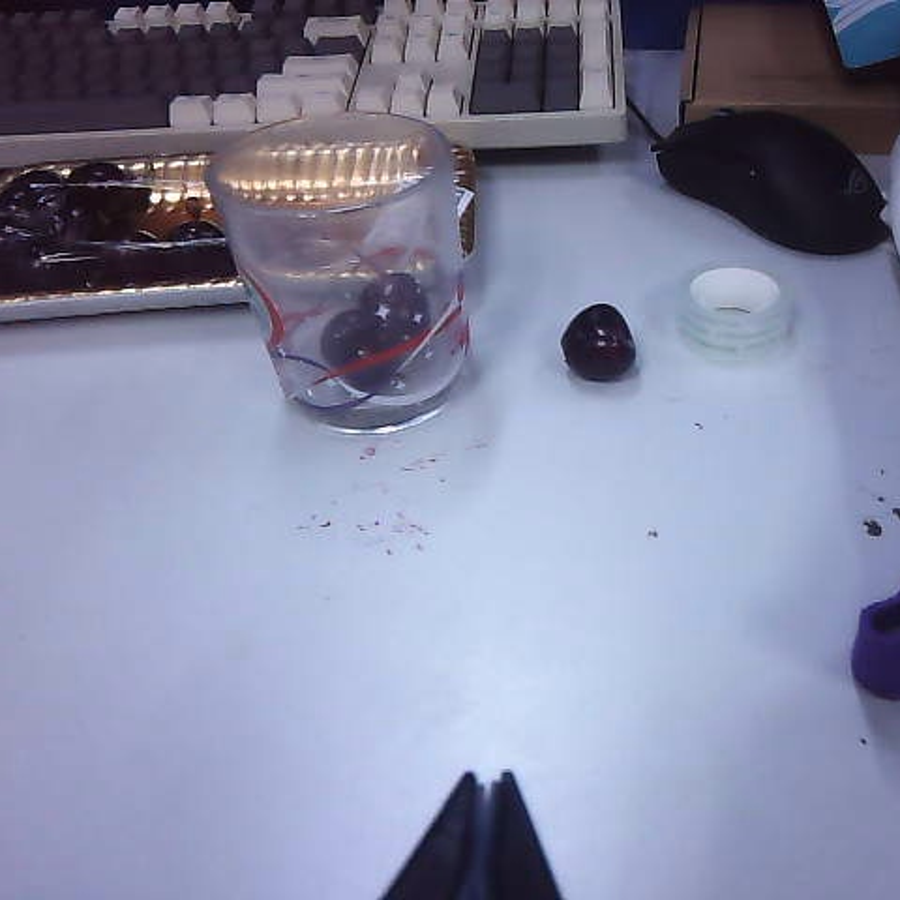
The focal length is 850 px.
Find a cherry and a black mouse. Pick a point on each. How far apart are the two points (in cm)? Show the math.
Cherry: pixel (597, 342), depth ≈ 32.1 cm
Black mouse: pixel (775, 179), depth ≈ 39.8 cm
Offset across the image ≈ 12.1 cm
Depth offset = 39.8 - 32.1 = 7.7 cm
Straight-line distance = √(offset across the image² + depth offset²) = √(12.1² + 7.7²) = 14.3 cm
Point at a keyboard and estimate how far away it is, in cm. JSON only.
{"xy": [295, 77], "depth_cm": 47.3}
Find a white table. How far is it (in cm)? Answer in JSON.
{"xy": [574, 640], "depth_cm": 24.4}
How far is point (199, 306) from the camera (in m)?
0.379
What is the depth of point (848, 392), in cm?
32.2
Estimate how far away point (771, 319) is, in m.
0.335
